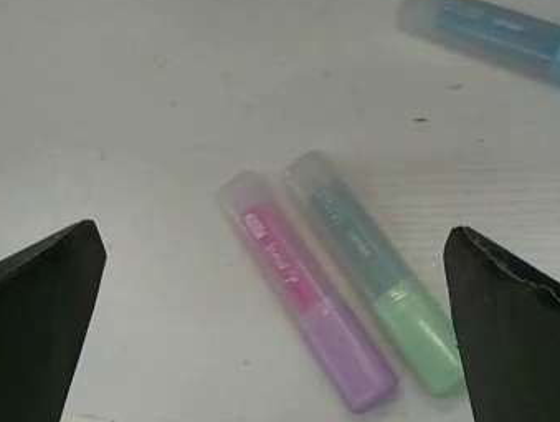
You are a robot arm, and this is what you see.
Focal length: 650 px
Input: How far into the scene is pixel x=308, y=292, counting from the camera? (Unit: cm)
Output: 28.2 cm.
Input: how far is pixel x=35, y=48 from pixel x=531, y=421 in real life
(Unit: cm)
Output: 35.0 cm.
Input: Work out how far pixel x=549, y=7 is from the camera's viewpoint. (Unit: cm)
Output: 28.2 cm.
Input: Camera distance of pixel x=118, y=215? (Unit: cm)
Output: 33.3 cm.
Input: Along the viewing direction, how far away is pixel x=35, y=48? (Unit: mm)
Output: 371 mm.
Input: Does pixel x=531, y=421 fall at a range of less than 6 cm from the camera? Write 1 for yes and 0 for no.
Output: 0
